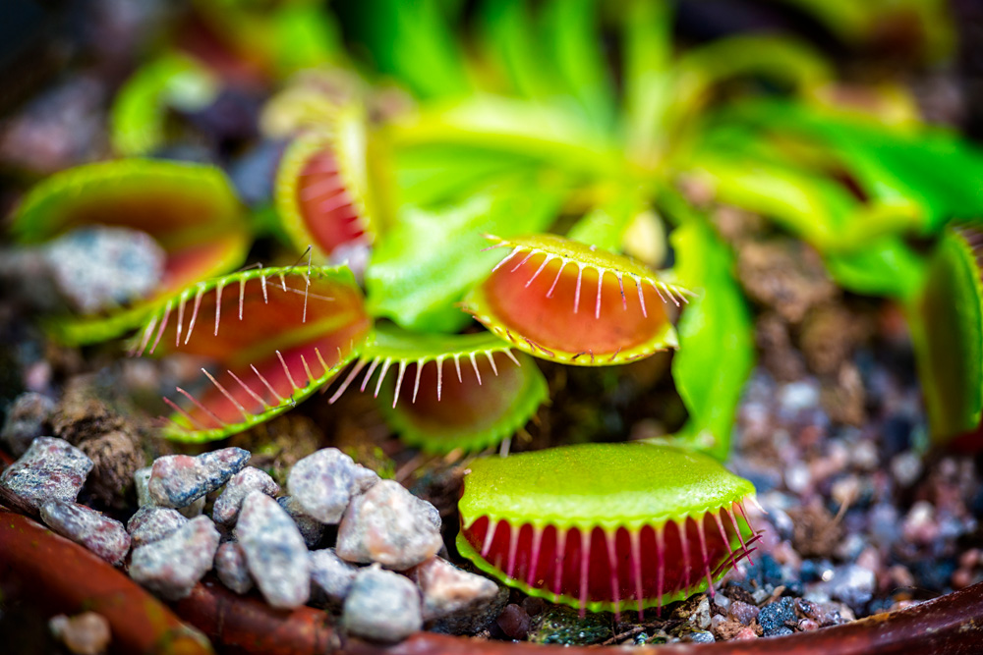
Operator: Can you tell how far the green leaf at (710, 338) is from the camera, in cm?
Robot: 8.0 centimeters
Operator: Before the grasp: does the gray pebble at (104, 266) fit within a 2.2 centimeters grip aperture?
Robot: yep
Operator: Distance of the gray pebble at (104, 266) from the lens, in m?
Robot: 0.086 meters
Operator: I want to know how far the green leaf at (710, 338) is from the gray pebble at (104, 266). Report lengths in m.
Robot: 0.054 meters
